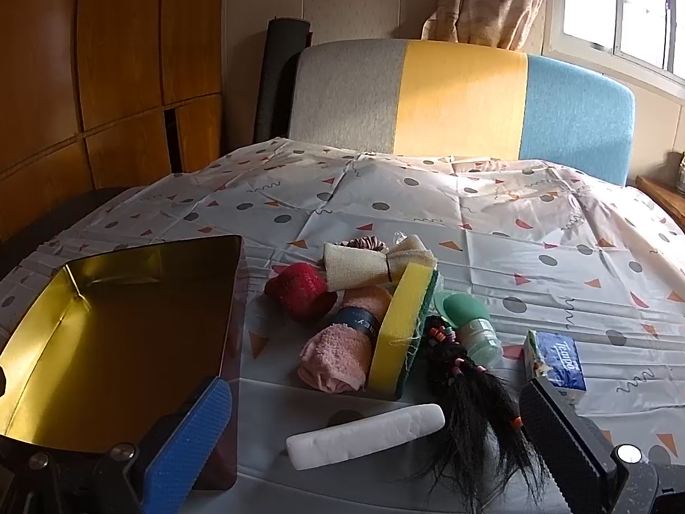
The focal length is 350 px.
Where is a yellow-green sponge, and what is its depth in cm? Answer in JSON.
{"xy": [400, 329], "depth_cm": 24.6}
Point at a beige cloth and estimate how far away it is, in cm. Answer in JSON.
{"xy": [497, 14], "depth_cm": 82.2}
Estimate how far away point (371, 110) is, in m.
1.00
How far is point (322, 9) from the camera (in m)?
1.07
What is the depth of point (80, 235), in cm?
50.3
